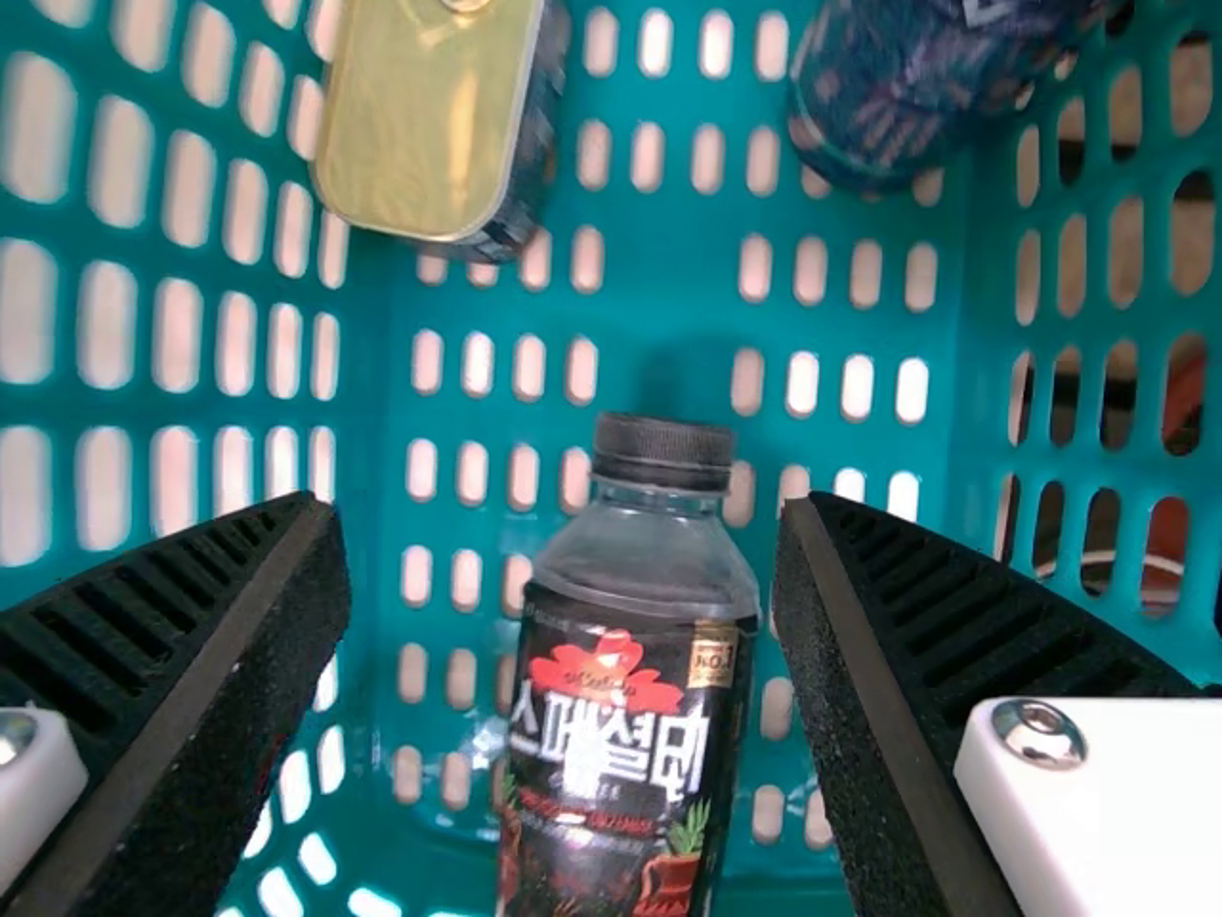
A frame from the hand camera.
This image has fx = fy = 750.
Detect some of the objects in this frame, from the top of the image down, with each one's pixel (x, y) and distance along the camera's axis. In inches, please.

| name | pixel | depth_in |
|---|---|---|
| dark blue can | [883, 92] | 7.0 |
| rectangular metal can | [440, 132] | 8.0 |
| teal plastic basket | [188, 335] | 6.8 |
| black plastic bottle | [642, 614] | 7.3 |

